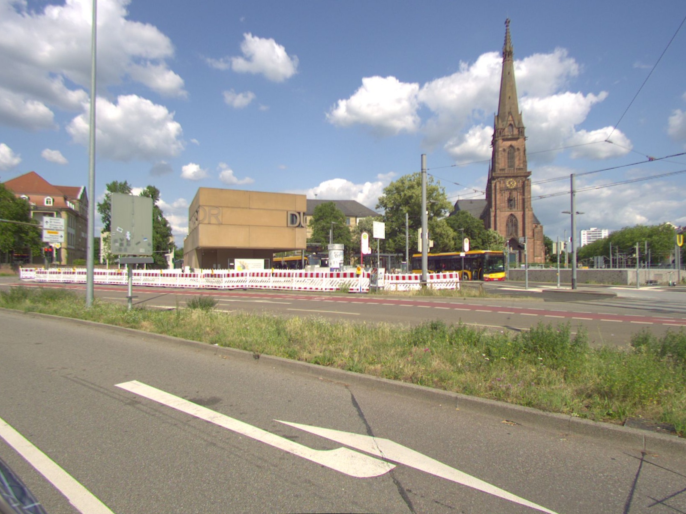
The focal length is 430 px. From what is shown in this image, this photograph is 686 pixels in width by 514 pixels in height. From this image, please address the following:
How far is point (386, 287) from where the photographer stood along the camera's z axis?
21.6m

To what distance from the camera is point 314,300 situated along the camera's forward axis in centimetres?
1795

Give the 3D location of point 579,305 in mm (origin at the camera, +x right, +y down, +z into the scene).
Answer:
(9202, 1824, 16869)

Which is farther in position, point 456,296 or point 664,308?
point 456,296

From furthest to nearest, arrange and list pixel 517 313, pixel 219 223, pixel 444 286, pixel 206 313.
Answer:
pixel 219 223 → pixel 444 286 → pixel 517 313 → pixel 206 313

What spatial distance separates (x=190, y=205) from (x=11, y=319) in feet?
107

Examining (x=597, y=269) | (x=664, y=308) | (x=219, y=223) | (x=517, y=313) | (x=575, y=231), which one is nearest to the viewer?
(x=517, y=313)

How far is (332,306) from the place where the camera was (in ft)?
51.5

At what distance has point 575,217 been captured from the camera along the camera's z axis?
2719 centimetres

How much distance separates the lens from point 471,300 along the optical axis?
59.2ft

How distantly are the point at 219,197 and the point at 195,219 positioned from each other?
13.5ft

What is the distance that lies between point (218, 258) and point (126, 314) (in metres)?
27.7

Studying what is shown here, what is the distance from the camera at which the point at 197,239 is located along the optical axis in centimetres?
3490

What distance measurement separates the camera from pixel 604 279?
3868 cm

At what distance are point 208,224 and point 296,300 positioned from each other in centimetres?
1921

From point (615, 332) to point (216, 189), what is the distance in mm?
30763

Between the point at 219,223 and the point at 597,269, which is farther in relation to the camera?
the point at 597,269

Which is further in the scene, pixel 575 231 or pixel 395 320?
pixel 575 231

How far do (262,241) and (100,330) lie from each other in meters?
27.1

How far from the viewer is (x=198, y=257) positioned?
37347 mm

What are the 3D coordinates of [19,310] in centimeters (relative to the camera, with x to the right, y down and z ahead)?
(-979, 157, 1275)

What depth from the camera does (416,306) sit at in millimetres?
15282

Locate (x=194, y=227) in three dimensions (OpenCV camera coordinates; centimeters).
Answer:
(-1320, -256, 3782)
